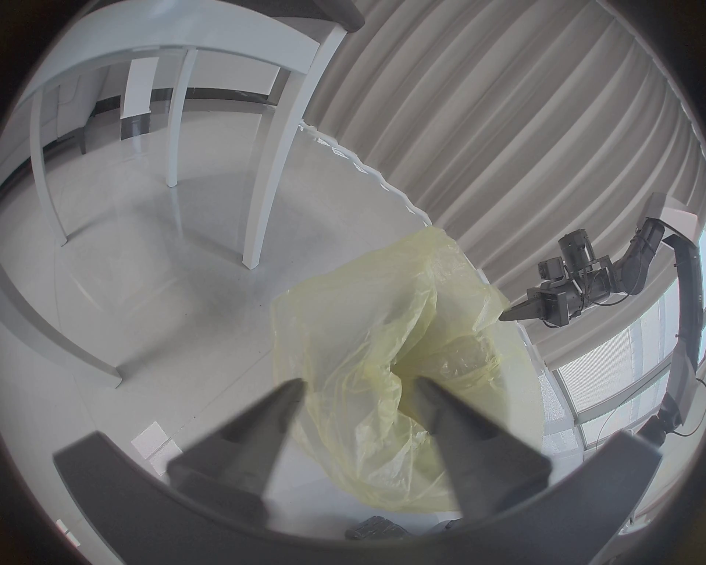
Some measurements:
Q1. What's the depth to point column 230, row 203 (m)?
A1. 0.455m

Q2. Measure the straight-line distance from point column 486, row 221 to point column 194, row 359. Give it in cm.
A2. 135.7cm

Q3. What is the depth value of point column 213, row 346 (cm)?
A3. 26.9cm

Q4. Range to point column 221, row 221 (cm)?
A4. 40.8cm

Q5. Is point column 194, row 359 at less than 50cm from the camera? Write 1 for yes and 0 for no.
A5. 1

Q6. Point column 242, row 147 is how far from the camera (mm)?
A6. 648mm

